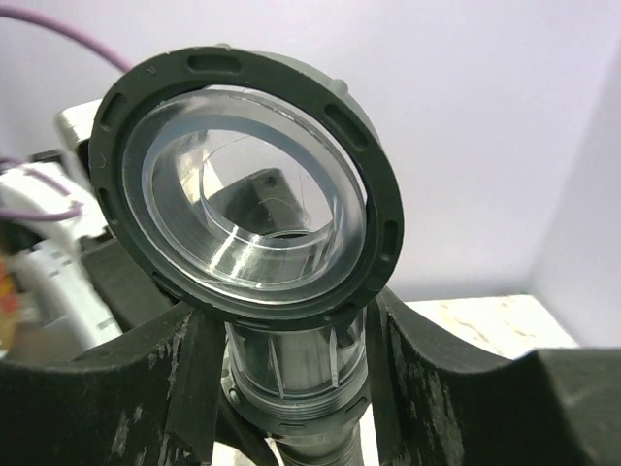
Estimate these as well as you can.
Work out how far the spot at (15, 219) is from the spot at (312, 162).
A) 30 in
B) 19 in
B) 19 in
Work out how far the spot at (63, 48) is from the spot at (208, 450).
A) 14 in
B) 26 in
B) 26 in
Work out how far the spot at (589, 183) is from the spot at (298, 313).
A) 49 in
B) 33 in
C) 22 in
B) 33 in
Range to the spot at (15, 219)?
A) 17 in
B) 9 in
A) 17 in
Could you estimate how far the spot at (298, 313) is from the camera?
A) 4 in
B) 2 in
C) 6 in
A) 4 in
How far off is the spot at (312, 162) from whoever took this picture?
A) 2 in
B) 3 in
B) 3 in
